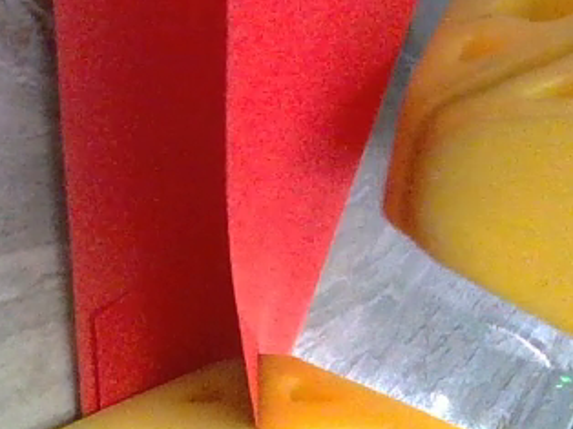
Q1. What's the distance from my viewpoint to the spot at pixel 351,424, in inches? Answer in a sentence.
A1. The spot at pixel 351,424 lies at roughly 3.0 in from the camera.

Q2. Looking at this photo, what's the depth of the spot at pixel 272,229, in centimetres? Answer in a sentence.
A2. The camera is separated from the spot at pixel 272,229 by 9.5 cm.

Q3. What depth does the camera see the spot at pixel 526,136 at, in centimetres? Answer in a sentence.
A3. The spot at pixel 526,136 is at a depth of 6.6 cm.

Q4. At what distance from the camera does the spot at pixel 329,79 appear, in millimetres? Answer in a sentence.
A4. Looking through the camera, the spot at pixel 329,79 is about 97 mm away.

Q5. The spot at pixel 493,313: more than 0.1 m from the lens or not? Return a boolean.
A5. true

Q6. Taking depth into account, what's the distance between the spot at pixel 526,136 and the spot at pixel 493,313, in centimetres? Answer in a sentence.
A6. A straight line from the spot at pixel 526,136 to the spot at pixel 493,313 would be 15.2 cm long.

